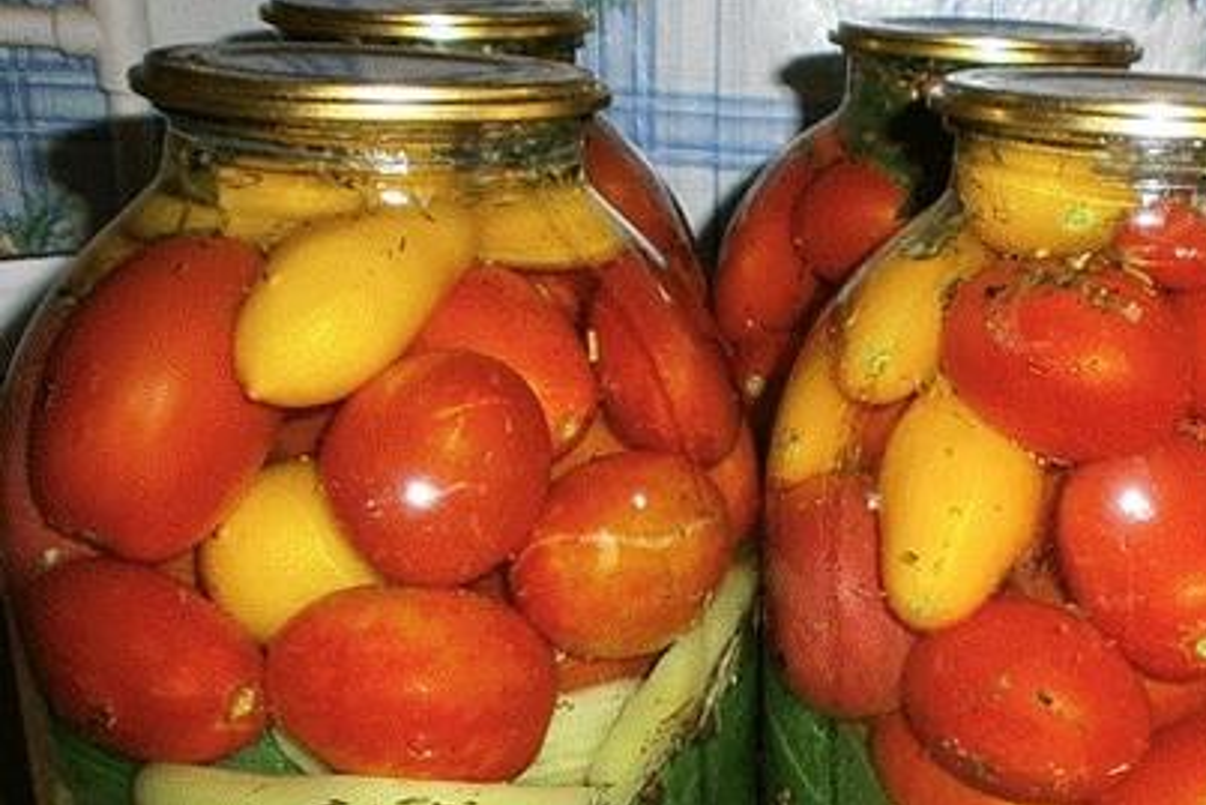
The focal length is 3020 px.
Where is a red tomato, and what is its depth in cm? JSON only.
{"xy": [151, 402], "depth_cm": 59.0}
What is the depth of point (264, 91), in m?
0.577
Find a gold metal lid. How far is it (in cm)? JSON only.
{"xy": [360, 85], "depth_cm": 57.9}
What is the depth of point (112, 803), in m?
0.628
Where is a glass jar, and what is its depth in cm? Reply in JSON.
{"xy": [1105, 644], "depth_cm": 61.0}
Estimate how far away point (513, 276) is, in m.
0.617
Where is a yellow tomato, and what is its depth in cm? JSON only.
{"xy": [953, 510], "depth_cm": 60.8}
